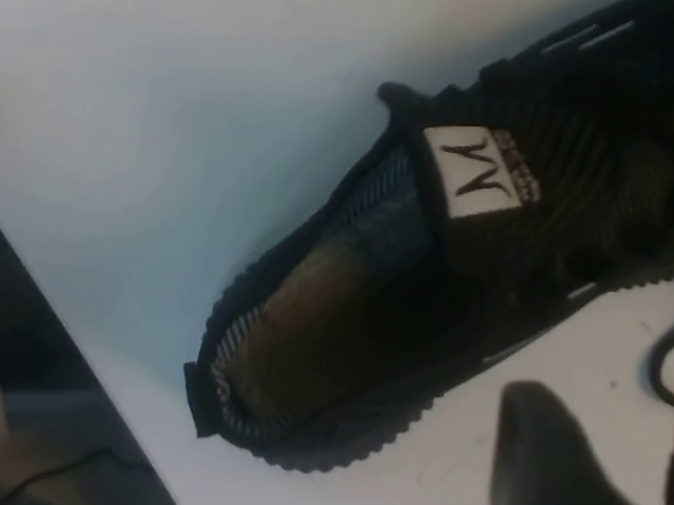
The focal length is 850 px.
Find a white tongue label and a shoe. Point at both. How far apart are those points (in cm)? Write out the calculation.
White tongue label: pixel (478, 186), depth: about 25.3 cm
Shoe: pixel (586, 173), depth: about 26.0 cm
Offset across the image: about 3.4 cm
Depth offset = 26.0 - 25.3 = 0.7 cm
Distance = sqrt(offset across the image^2 + depth offset^2) = sqrt(3.4^2 + 0.7^2) = 3.5 cm
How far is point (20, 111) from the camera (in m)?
0.38
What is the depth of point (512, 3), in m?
0.34
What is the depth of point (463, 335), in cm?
27.0
